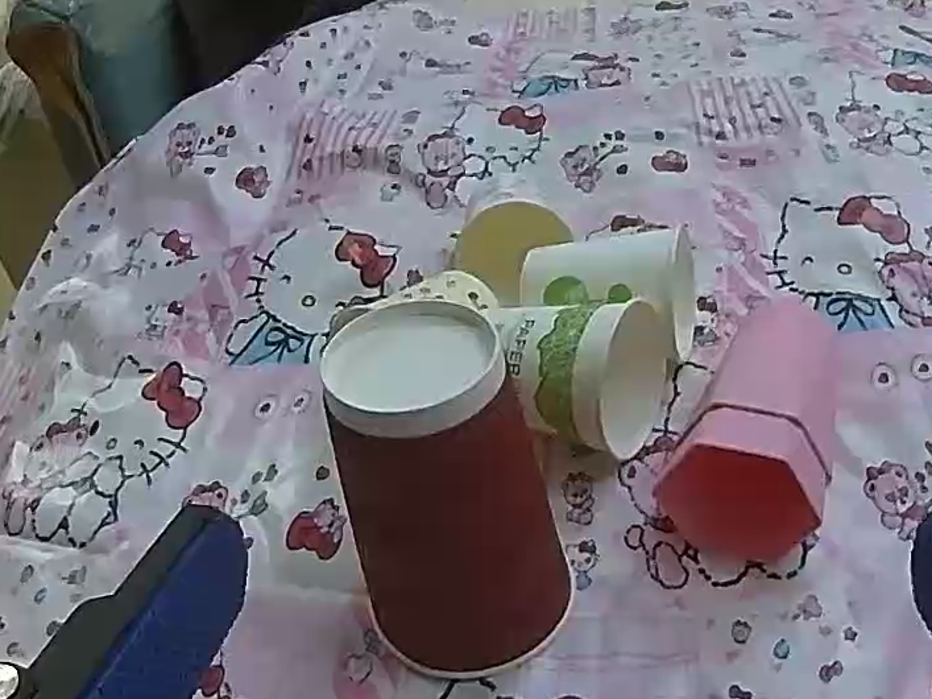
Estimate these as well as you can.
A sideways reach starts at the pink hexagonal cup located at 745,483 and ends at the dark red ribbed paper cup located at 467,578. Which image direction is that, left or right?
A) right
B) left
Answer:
B
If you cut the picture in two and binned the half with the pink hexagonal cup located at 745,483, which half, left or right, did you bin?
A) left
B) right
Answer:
B
